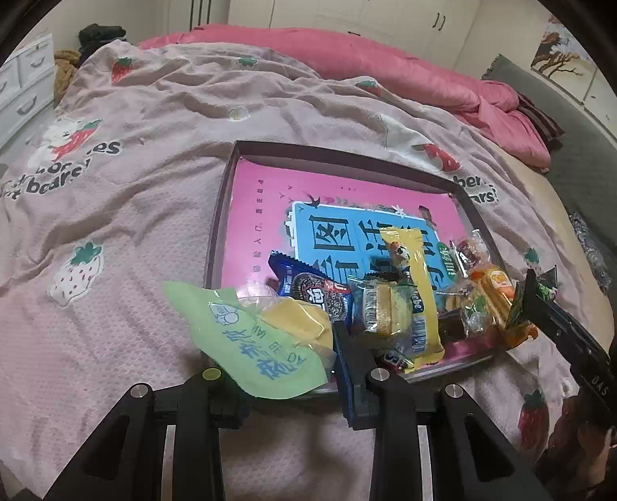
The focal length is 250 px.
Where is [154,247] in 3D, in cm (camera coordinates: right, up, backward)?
(-12.2, 0.4, -16.9)

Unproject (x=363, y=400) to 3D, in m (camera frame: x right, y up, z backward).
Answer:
(0.018, -0.047, -0.067)

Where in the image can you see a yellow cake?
(260,342)

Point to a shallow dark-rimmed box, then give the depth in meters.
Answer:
(224, 198), 0.192 meters

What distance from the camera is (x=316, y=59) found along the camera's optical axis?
1.524 feet

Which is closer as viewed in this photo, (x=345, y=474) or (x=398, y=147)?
(x=345, y=474)

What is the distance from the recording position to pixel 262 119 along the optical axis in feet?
0.997

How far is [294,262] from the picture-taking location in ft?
0.550

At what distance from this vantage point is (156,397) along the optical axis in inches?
2.44

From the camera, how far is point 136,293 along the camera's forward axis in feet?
0.465

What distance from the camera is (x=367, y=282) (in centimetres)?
15.4

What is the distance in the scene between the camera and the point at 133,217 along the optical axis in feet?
0.587

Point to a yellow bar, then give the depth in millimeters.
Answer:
(418, 294), 165 millimeters

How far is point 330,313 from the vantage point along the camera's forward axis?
0.493ft

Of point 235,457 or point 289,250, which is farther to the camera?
point 289,250

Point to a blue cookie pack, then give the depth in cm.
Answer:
[316,294], 15.6 cm

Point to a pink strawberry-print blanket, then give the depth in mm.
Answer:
(144,214), 183 mm

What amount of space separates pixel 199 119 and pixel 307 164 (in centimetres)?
16.9

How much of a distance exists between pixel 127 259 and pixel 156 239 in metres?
0.031

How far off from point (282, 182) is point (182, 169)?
0.337 ft

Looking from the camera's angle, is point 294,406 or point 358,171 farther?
point 358,171

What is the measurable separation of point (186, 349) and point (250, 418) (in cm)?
5.9
